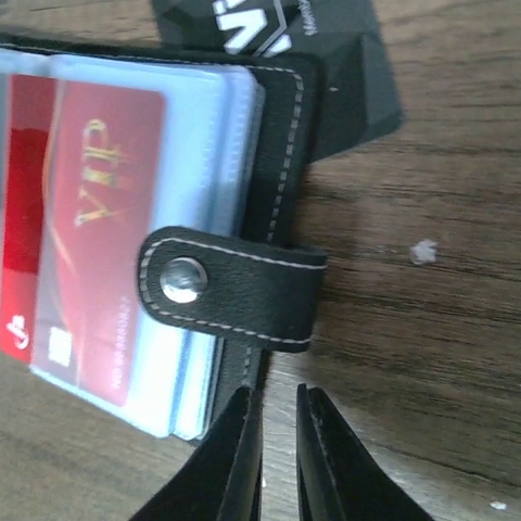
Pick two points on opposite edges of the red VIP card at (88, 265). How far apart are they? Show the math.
Actual span ≈ 8.4 cm
Edges: (74, 383), (111, 87)
Span in the image = √((111 − 74)² + (383 − 87)²) = 298 px
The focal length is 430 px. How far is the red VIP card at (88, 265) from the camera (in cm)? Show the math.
Depth = focal length × actual span / span in the image = 430 × 8.4 / 298 = 12.1 cm
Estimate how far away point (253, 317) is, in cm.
8.8
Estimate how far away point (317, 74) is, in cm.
9.6
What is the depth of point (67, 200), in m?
0.117
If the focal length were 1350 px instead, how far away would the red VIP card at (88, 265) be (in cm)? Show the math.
Depth = focal length × actual span / span in the image = 1350 × 8.4 / 298 = 38.1 cm
